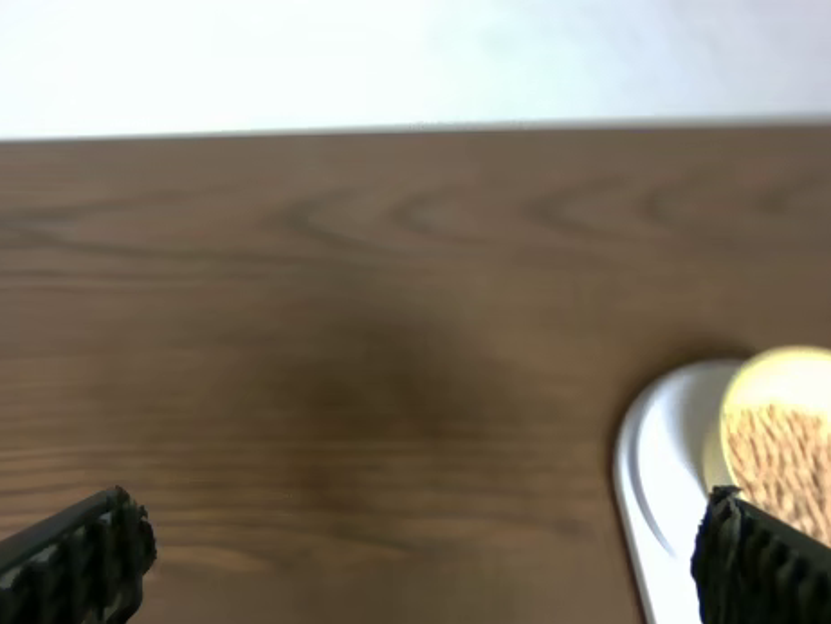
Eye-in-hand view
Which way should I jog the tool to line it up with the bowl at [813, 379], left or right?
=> Right
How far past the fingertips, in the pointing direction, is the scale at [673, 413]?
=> Approx. 213 mm
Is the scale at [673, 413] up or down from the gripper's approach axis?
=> Down
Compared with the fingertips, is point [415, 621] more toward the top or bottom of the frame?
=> Bottom
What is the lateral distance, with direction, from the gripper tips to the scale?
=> 143 mm to the right
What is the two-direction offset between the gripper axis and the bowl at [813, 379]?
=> 209 mm to the right, 93 mm down
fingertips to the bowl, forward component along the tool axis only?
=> Approx. 200 mm
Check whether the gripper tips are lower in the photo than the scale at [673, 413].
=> Yes
